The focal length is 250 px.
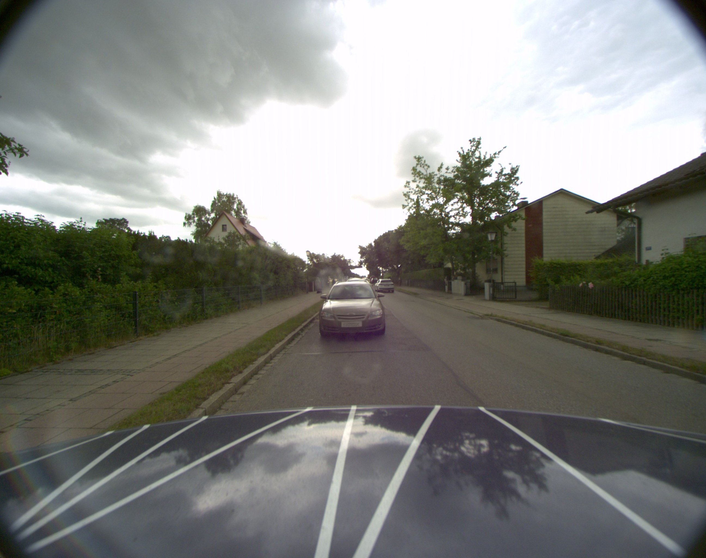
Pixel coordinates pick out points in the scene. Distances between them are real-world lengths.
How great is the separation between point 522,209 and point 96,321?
1031 inches

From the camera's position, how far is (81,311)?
535 cm

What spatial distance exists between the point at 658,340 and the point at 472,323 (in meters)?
4.23

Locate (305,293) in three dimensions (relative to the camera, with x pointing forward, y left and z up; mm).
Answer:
(23734, 4699, -1107)

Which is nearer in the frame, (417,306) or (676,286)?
(676,286)

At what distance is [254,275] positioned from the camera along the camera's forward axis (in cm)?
1314

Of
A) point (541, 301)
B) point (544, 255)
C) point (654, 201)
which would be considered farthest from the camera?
point (544, 255)

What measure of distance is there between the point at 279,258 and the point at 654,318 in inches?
661

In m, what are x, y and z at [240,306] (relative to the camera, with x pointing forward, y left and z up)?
(11.67, 5.35, -1.17)

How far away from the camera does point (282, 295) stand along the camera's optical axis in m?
17.0

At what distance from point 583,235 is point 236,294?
27.0m

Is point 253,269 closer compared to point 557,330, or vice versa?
point 557,330

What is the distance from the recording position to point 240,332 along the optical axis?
7.32 metres

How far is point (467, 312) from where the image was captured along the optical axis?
11.4 metres

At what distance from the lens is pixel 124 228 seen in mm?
35371

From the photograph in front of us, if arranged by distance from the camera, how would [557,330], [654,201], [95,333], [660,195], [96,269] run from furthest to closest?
[654,201]
[660,195]
[557,330]
[96,269]
[95,333]

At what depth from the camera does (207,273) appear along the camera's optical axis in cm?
873

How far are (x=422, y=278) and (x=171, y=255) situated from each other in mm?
27329

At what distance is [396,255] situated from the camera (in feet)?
154

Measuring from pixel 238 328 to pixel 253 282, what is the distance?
17.9 ft

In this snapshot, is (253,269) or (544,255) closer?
(253,269)

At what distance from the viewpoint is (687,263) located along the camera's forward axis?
6.19 metres

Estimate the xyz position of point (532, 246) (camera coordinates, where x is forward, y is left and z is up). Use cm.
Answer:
(2130, -1531, 298)
